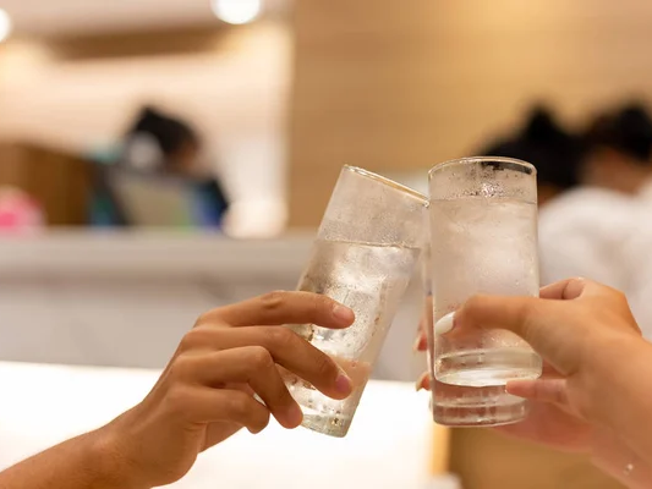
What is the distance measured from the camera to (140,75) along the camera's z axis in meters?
4.98

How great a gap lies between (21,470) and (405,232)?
416mm

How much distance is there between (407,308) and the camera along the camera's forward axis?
1.18 meters

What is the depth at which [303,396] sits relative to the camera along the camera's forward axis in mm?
670

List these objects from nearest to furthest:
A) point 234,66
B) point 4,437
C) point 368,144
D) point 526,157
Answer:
point 4,437 → point 526,157 → point 368,144 → point 234,66

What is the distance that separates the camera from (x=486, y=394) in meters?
0.67

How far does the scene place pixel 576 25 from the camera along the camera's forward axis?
3.34m

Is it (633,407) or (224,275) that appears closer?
(633,407)

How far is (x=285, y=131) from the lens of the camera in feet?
12.5

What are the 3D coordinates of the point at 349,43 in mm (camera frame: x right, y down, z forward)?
(106, -921, 3705)

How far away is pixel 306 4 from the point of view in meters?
3.81

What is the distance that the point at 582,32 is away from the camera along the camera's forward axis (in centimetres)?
333

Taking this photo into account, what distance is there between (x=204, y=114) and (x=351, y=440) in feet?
13.1

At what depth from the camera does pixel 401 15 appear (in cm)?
364

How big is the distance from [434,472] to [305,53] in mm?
2910

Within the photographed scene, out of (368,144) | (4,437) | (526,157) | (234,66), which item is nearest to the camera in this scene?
(4,437)

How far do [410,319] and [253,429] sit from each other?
0.56 metres

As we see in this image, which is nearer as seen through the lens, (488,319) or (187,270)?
(488,319)

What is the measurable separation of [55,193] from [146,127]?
875 mm

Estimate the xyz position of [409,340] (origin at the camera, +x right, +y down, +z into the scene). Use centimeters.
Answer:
(12, 14, 117)

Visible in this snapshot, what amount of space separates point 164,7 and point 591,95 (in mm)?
2547

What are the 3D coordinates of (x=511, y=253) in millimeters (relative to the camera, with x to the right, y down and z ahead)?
(139, 7, 604)

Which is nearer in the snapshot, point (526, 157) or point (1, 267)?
point (1, 267)
